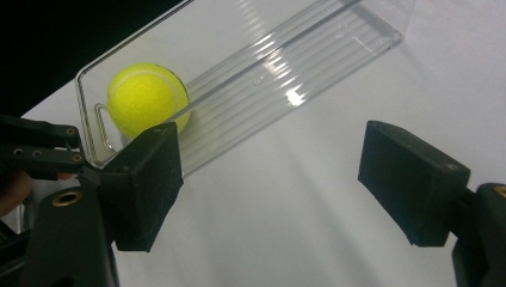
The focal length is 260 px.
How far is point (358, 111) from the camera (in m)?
0.207
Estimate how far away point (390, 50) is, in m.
0.221
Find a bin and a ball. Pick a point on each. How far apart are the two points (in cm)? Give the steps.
Bin: pixel (287, 66), depth ≈ 24.4 cm
Ball: pixel (146, 99), depth ≈ 19.5 cm
Gap across the image ≈ 12.0 cm
Depth gap = 24.4 − 19.5 = 4.9 cm
Straight-line distance = √(gap across the image² + depth gap²) = √(12.0² + 4.9²) = 13.0 cm
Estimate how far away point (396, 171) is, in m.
0.083
